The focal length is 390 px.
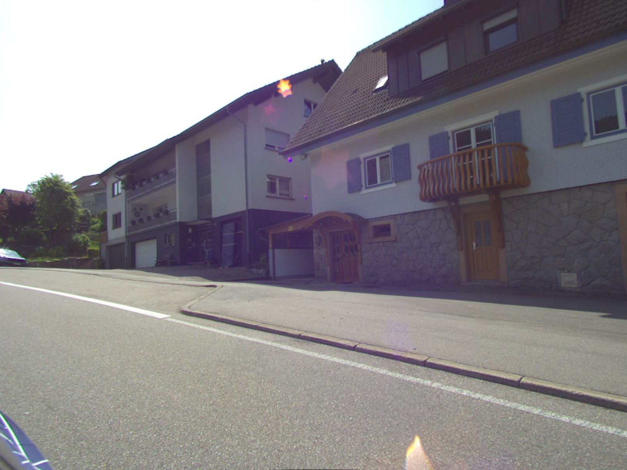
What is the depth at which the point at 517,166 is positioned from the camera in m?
10.1

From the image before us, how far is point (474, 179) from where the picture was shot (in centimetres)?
1161

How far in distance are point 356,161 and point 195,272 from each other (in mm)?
12205

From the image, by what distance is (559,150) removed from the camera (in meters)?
9.94

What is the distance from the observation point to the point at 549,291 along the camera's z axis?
10.0m

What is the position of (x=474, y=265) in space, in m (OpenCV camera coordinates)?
(4.85, 0.88, 11.66)

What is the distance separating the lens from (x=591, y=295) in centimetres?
918

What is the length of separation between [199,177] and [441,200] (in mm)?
19416

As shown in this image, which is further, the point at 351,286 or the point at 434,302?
the point at 351,286

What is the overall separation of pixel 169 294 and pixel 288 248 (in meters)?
11.7

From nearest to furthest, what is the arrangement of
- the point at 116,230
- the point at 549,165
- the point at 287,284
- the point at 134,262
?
the point at 549,165 → the point at 287,284 → the point at 134,262 → the point at 116,230

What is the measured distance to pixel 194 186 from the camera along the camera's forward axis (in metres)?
26.4

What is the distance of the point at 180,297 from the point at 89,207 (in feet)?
182

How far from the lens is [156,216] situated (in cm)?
2758

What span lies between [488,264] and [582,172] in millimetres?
3338

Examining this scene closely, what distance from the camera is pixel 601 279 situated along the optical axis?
30.4 feet

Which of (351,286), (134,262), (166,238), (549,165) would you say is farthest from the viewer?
(134,262)

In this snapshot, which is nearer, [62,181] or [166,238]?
[166,238]

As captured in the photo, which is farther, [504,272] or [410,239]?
[410,239]

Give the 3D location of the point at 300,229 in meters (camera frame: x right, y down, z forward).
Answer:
(-0.55, -0.23, 16.98)

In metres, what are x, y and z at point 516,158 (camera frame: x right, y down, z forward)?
(5.23, -1.91, 9.97)

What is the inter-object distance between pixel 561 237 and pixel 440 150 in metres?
4.28

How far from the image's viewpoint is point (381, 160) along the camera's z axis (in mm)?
14156
